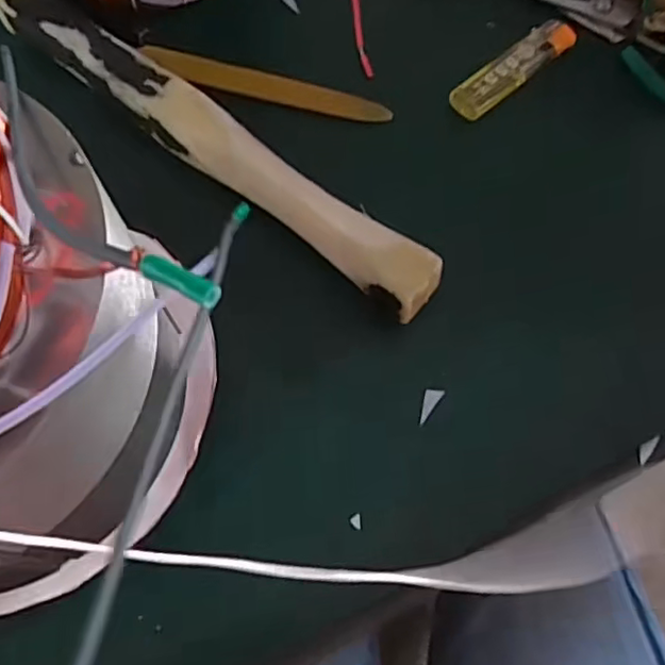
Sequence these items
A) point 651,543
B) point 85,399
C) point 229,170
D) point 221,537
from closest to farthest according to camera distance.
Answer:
point 85,399 < point 221,537 < point 229,170 < point 651,543

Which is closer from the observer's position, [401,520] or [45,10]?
[401,520]

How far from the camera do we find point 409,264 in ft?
1.020

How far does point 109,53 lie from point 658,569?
1141mm

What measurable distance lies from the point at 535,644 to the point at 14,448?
42.5cm

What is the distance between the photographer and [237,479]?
0.973 ft

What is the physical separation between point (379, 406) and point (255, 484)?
0.069m

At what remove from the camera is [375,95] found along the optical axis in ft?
1.288

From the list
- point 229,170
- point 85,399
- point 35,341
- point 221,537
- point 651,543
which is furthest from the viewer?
point 651,543

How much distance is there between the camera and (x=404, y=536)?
0.291 m

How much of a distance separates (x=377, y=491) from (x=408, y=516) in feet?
0.058

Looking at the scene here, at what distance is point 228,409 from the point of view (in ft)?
0.999

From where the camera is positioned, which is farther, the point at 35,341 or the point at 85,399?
the point at 85,399

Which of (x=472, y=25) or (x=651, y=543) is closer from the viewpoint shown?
(x=472, y=25)

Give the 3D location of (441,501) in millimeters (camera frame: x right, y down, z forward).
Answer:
(49, 77, 297)

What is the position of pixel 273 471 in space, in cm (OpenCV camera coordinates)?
(-2.7, 6.4, 30.0)

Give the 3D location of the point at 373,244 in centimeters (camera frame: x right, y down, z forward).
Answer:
(2.0, -4.3, 31.7)

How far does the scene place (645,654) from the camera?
1.547 ft

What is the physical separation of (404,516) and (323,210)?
0.154 m

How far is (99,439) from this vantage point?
0.208 meters

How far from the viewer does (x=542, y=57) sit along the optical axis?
383 mm

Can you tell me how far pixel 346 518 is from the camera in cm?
29.5

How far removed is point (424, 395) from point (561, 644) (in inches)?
10.92
